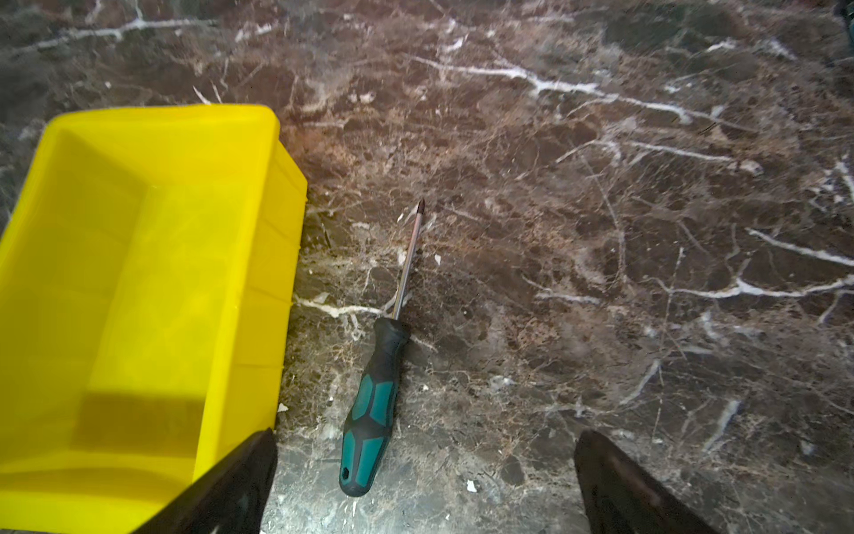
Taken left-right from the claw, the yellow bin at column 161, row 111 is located 190 mm to the left.
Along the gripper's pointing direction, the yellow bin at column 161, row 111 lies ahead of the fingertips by 176 mm.
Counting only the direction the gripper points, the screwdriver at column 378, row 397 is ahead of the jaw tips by 79 mm.
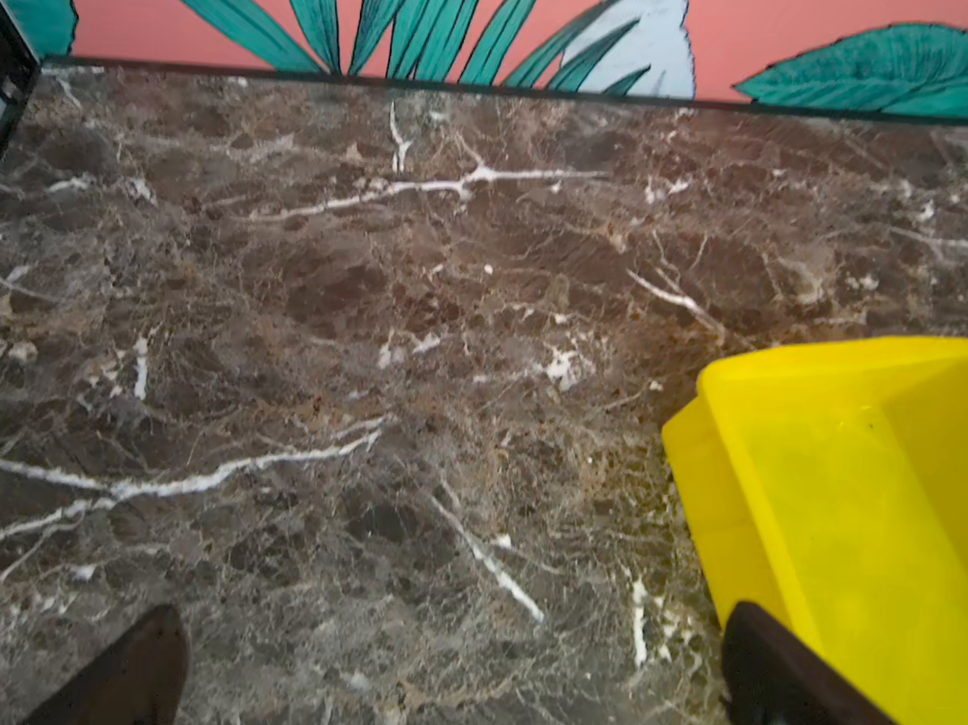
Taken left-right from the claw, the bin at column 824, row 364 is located 201 mm to the right.
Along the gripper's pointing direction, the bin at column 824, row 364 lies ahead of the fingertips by 193 mm.
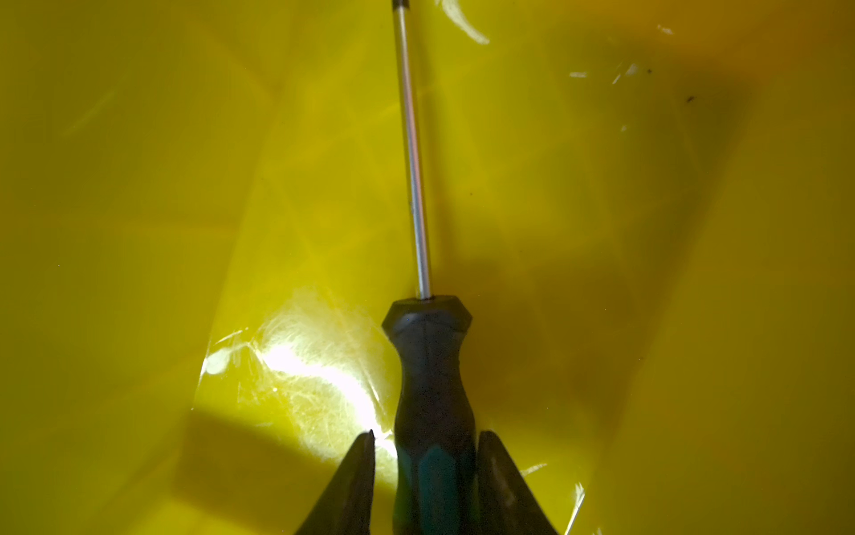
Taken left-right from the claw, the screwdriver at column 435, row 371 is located 3 mm to the right.
